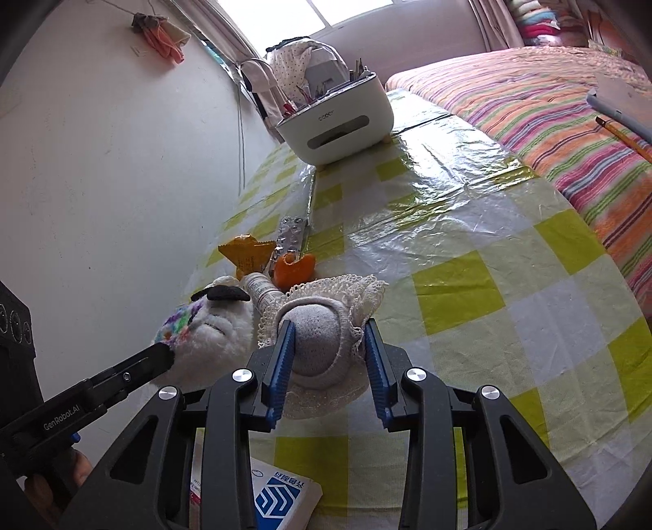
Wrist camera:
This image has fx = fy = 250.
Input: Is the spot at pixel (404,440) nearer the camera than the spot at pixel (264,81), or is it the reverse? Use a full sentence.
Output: Of the spot at pixel (404,440) and the spot at pixel (264,81), the one in front from the camera's view is the spot at pixel (404,440).
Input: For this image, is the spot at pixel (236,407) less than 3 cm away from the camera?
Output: no
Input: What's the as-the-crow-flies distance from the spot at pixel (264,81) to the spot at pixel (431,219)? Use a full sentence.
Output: distance from the spot at pixel (264,81) to the spot at pixel (431,219) is roughly 152.8 cm
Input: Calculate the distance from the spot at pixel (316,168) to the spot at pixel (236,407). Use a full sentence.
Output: The spot at pixel (316,168) and the spot at pixel (236,407) are 45.2 cm apart.
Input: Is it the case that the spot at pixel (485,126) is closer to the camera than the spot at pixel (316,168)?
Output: yes
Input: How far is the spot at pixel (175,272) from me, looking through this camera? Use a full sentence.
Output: The distance between the lens and the spot at pixel (175,272) is 62.8 cm.
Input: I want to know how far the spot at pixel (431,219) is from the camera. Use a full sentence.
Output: The depth at the spot at pixel (431,219) is 21.7 cm.
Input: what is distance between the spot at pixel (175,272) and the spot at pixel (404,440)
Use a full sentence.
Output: As the crow flies, the spot at pixel (175,272) to the spot at pixel (404,440) is 71.1 cm.
